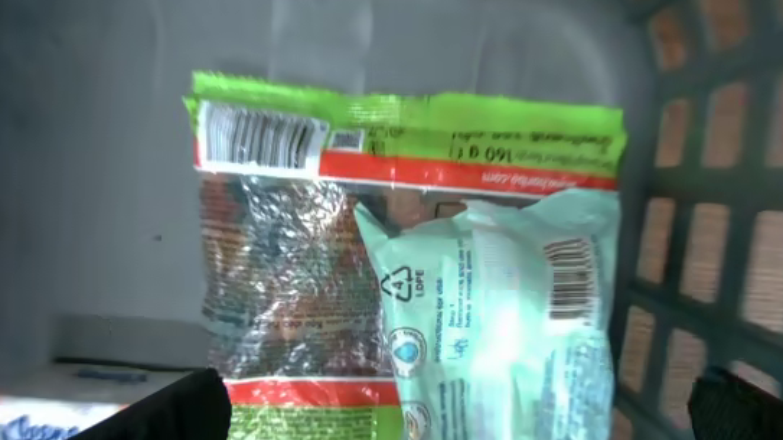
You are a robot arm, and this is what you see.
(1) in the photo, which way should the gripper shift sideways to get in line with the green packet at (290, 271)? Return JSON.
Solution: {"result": "left"}
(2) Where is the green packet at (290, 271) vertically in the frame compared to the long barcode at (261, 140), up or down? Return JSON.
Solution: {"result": "down"}
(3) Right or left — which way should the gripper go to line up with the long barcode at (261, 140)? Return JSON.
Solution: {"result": "left"}
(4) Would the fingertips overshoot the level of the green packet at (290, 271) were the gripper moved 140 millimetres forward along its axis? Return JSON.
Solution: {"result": true}
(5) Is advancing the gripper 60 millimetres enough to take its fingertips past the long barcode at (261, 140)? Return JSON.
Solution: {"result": false}
